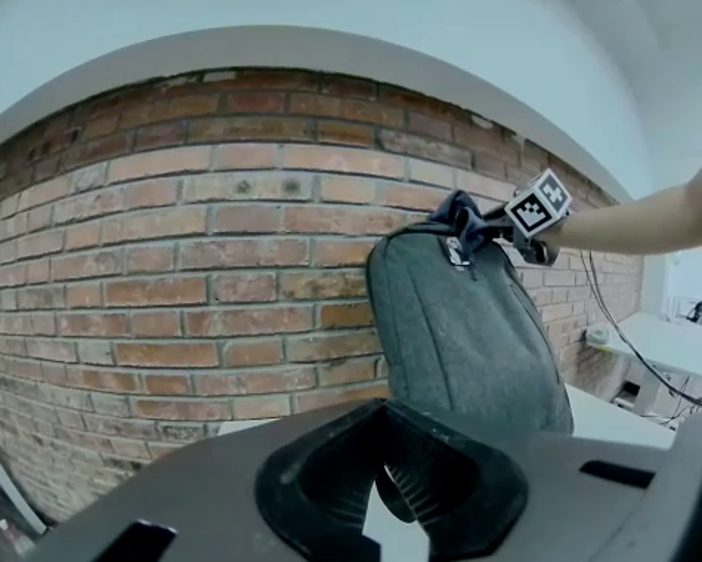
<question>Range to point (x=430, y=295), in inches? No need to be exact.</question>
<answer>11 in</answer>
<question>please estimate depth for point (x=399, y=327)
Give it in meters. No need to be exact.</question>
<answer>0.25 m</answer>
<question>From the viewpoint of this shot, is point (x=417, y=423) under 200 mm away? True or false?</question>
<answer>true</answer>
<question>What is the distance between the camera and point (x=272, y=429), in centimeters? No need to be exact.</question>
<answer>8 cm</answer>
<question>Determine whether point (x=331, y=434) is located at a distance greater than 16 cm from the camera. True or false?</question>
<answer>false</answer>
